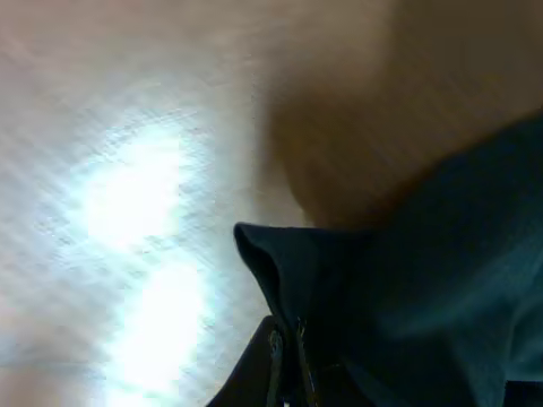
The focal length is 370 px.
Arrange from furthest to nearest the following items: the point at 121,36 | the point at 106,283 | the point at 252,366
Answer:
the point at 106,283
the point at 121,36
the point at 252,366

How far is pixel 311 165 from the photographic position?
0.375 feet

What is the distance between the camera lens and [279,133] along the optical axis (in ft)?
0.36

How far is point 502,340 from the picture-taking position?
13.8 cm

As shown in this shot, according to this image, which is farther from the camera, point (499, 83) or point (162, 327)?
point (162, 327)

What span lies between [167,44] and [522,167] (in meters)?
0.12

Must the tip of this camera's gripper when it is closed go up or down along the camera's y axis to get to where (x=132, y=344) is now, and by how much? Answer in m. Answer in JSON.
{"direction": "down", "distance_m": 0.018}

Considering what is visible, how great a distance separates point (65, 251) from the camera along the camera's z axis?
0.410 feet

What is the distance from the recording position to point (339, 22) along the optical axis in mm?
100

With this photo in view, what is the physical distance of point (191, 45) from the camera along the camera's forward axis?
10.3 centimetres

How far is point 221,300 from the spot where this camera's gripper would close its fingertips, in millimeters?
42

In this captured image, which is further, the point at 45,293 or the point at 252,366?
the point at 45,293

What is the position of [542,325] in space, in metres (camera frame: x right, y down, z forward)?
(0.109, 0.049, 0.140)

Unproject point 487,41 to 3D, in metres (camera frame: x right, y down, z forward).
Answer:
(0.062, -0.047, 0.102)

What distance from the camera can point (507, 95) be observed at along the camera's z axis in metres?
0.11

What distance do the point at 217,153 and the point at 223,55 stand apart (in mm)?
28

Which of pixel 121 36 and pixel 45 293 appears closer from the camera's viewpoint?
pixel 121 36

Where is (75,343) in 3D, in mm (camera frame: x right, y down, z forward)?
(-72, 51, 138)

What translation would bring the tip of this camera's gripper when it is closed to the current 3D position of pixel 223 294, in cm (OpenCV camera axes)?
(-2.1, -0.2, 3.5)

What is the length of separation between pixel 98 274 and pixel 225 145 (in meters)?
0.06

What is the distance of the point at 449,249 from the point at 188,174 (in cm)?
9.2

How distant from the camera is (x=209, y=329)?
0.443ft

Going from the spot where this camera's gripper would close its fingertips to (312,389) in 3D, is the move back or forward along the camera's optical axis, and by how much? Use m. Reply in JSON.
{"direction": "back", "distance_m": 0.036}

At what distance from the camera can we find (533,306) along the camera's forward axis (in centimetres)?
13.7

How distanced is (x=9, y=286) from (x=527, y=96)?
0.18 metres

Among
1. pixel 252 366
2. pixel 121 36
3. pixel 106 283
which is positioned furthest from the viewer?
pixel 106 283

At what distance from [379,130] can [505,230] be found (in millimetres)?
57
